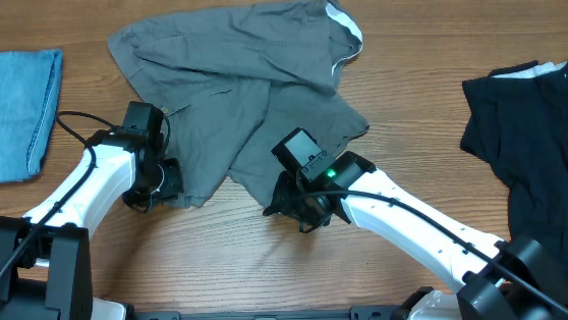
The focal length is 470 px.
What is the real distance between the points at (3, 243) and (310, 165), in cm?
39.0
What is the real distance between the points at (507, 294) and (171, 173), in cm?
52.0
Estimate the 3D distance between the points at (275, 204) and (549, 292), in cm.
39.6
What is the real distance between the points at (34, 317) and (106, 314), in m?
0.20
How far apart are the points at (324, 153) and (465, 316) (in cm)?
27.9
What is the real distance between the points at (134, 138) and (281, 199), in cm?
26.0
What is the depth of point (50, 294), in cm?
43.3
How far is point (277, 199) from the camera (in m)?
0.75
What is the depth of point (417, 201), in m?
0.52
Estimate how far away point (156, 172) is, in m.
0.75
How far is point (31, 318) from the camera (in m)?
0.43
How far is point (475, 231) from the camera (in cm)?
46.3
